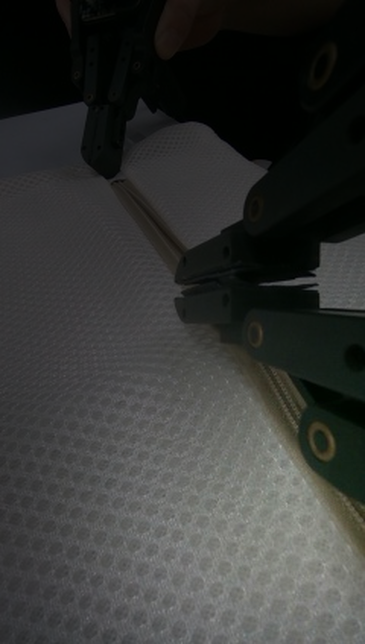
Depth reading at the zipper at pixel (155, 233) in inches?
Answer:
about 6.9 inches
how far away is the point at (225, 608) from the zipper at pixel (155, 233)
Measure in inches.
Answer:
about 6.0 inches
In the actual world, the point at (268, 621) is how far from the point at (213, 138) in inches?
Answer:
about 9.5 inches
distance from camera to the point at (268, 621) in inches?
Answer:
about 2.7 inches
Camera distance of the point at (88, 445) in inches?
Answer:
about 3.9 inches
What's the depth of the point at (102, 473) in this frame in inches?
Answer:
about 3.6 inches
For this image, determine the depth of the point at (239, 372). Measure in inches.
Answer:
about 3.8 inches
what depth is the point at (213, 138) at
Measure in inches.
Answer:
about 8.7 inches
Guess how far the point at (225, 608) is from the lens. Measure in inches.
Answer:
about 2.8 inches
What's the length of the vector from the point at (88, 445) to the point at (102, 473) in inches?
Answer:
about 0.4 inches
